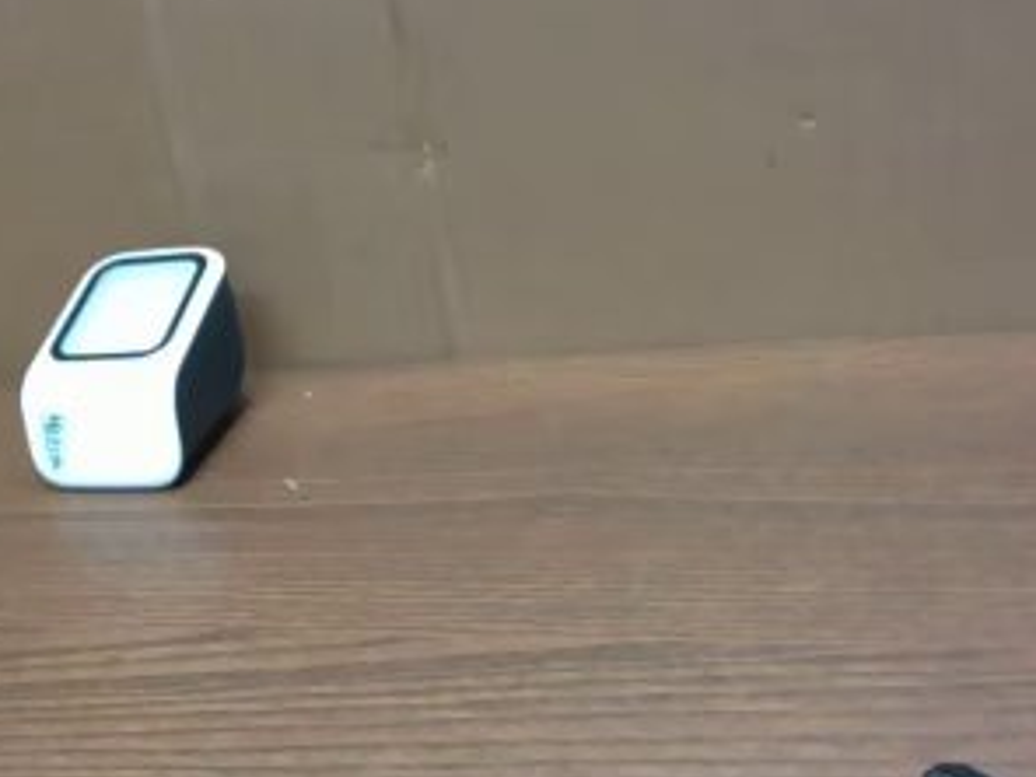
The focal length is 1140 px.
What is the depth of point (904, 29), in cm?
52.5
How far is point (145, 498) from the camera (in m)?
0.572
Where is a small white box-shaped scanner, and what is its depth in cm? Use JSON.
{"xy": [131, 393], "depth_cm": 56.2}
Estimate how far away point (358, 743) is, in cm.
38.1
